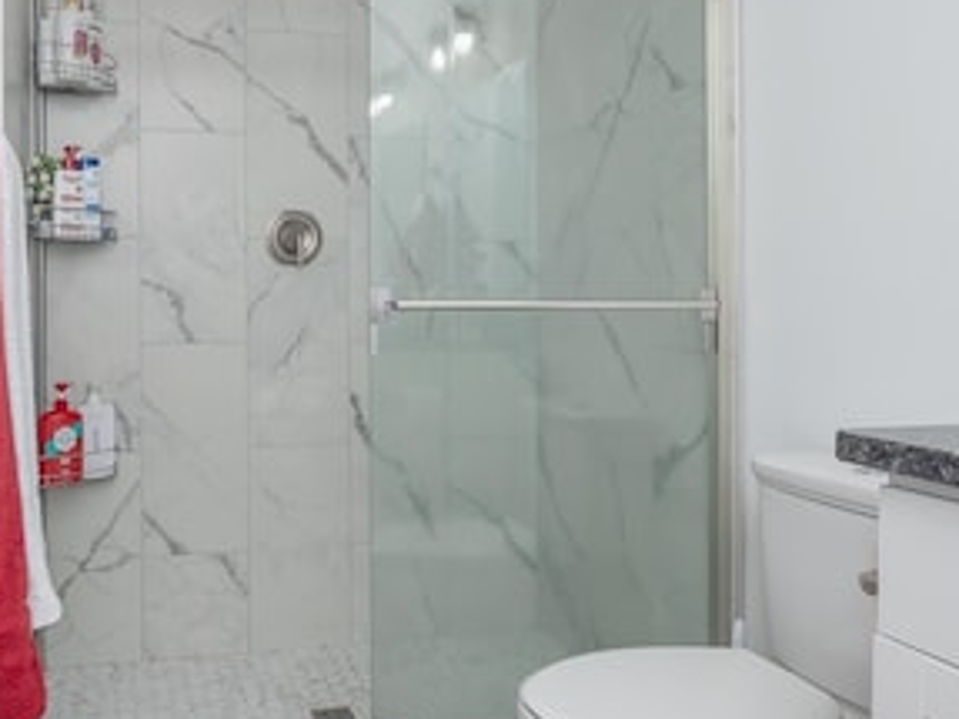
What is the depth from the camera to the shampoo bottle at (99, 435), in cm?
263.1
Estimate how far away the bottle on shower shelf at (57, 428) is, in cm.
249.4
